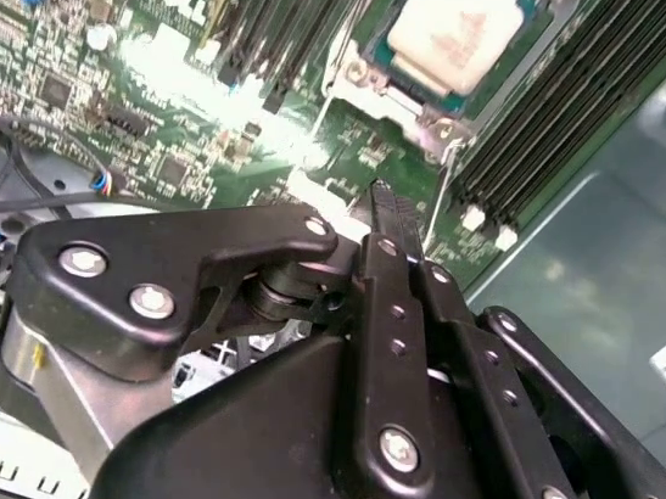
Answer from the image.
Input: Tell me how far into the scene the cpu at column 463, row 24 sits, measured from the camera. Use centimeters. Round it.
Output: 19 centimeters or so.
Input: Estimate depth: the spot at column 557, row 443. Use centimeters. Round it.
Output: Roughly 10 centimeters.
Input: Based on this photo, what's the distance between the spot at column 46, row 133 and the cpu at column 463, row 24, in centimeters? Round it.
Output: Straight line: 19 centimeters.
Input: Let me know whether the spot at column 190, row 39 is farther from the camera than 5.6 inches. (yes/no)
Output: Yes.
